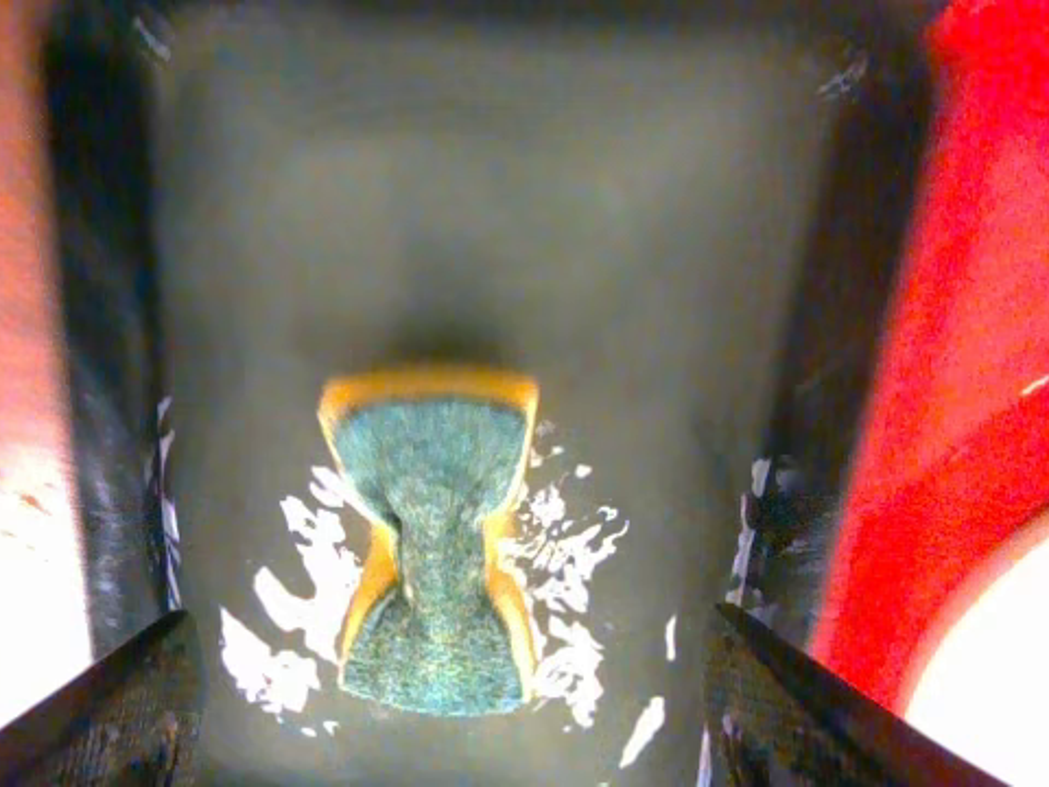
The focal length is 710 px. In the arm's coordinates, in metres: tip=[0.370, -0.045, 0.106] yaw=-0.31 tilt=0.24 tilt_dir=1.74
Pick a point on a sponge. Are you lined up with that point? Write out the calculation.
Sponge: pixel (427, 425)
Where the gripper would land: (492, 447)
Error right in the picture ≈ -0.016 m
Error up in the picture ≈ 0.005 m
Picture right, in the arm's axes = (cos(yaw), sin(yaw)) = (cos(-0.31), sin(-0.31)) = (0.952, -0.305)
Picture up, in the arm's axes = (-sin(yaw), cos(yaw)) = (0.305, 0.952)
Move = error right * picture right + error up * picture up = -0.016 * (0.952, -0.305) + 0.005 * (0.305, 0.952) = (-0.014, 0.010) m
Goal = tip + move = (0.370, -0.045) + (-0.014, 0.010) = (0.356, -0.035) m
Distance to move = sqrt((-0.014)^2 + 0.010^2) = 0.017 m
Lined up (within 0.02 m)? 0.017 < 0.02, so yes
